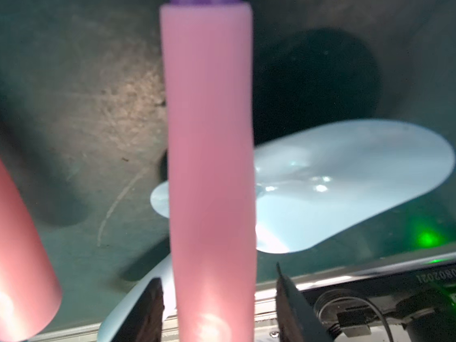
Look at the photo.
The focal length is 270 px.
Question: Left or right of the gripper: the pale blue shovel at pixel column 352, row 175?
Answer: Right

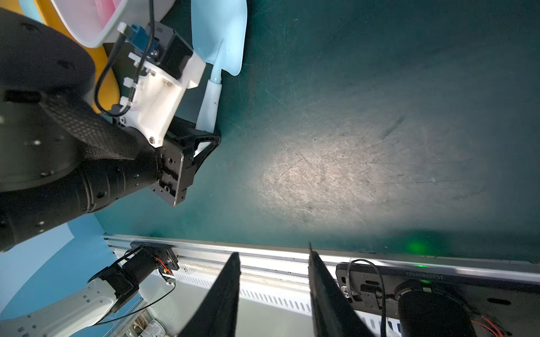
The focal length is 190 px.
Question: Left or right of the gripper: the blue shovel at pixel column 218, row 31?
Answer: Left

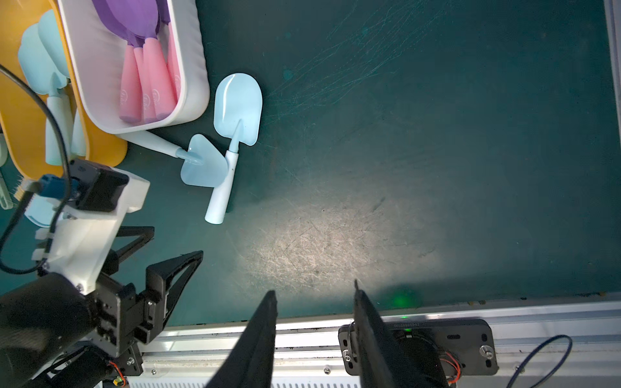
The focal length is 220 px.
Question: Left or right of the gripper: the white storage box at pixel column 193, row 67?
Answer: Left

